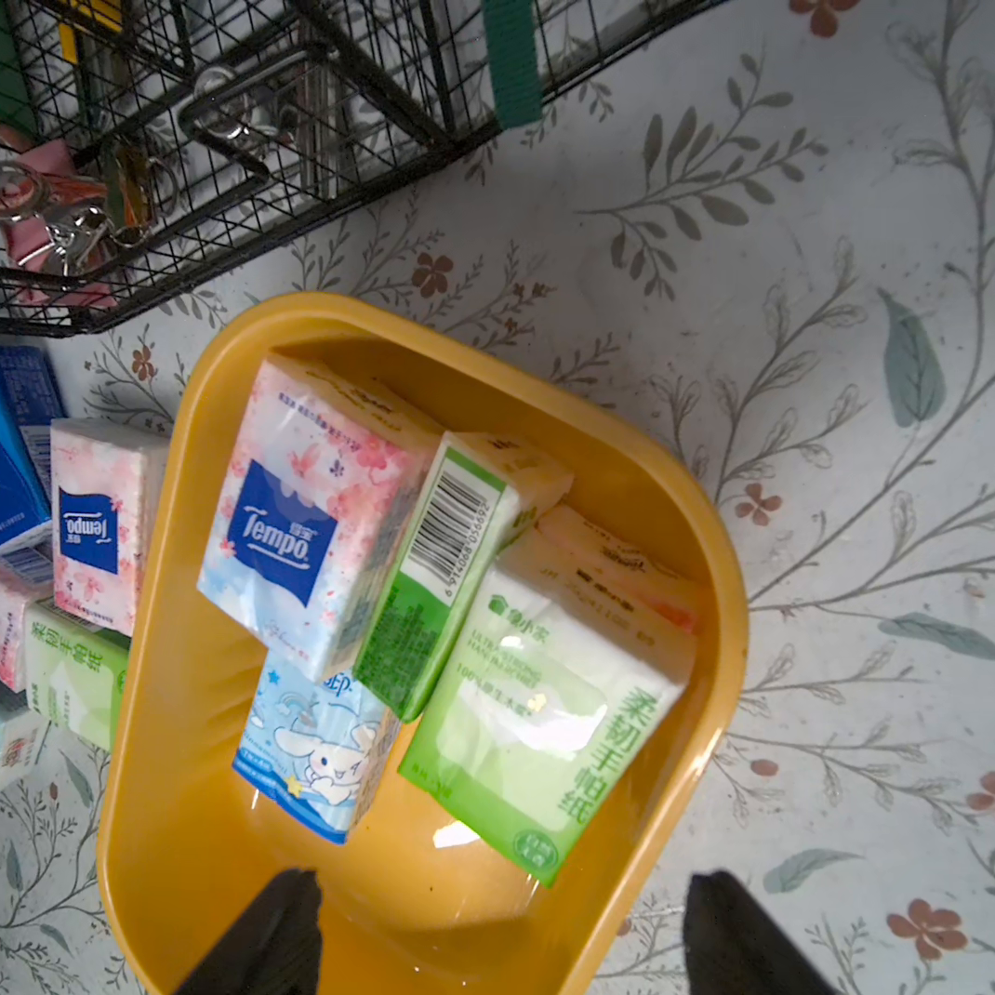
The physical width of the green-white tissue packet @ <564, 676> comes out to 51 mm.
Measured from the camera, the farther of the yellow tub @ <458, 962> and the green-white tissue packet @ <564, 676> is the yellow tub.
The depth of the green pack @ <496, 482> is 161 mm.
A ruler laid along the green-white tissue packet @ <564, 676> would read about 75 mm.
